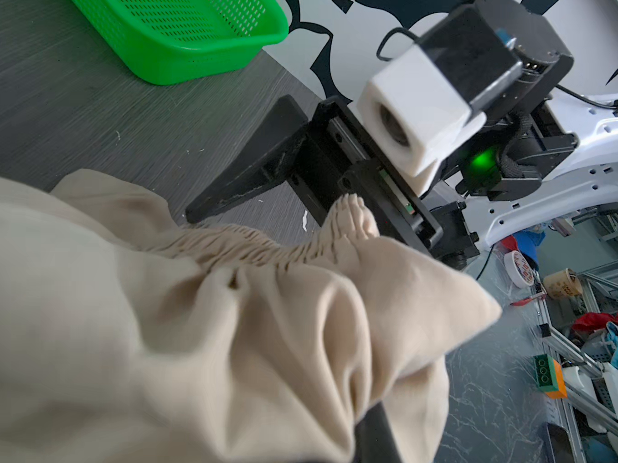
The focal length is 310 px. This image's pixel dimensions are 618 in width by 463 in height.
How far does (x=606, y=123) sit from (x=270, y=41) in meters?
0.41

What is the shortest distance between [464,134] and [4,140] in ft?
1.30

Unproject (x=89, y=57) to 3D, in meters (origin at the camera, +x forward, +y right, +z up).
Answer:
(0.383, -0.261, 0.196)

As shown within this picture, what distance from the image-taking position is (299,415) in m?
0.07

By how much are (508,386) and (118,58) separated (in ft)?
2.65

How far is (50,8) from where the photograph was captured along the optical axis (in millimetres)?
381

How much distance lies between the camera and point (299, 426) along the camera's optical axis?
0.07 m

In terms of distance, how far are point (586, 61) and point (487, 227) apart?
424 mm

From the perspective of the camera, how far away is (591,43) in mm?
481

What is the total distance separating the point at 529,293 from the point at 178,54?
917 millimetres

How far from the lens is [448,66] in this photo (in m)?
0.08

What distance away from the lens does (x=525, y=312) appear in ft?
2.37

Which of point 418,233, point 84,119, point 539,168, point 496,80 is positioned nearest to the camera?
point 496,80

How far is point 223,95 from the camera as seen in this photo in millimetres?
474

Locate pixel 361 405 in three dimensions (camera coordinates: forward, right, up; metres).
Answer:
(0.071, 0.012, -0.037)

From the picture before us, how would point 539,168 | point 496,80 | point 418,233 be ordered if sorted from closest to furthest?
1. point 496,80
2. point 418,233
3. point 539,168

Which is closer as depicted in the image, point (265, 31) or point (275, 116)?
point (275, 116)

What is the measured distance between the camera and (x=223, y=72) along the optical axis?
0.48 metres

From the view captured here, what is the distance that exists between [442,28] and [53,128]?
38.9 cm

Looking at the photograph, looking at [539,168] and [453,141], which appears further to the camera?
[539,168]

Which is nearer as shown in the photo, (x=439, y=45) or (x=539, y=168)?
(x=439, y=45)

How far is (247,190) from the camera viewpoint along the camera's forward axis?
17.9 cm

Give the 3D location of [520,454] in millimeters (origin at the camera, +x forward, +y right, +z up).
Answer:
(512, 364, -356)
